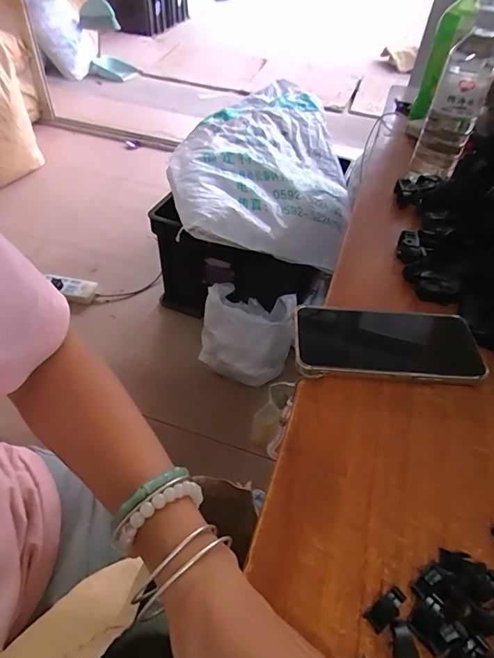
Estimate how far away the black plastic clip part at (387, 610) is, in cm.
24.1
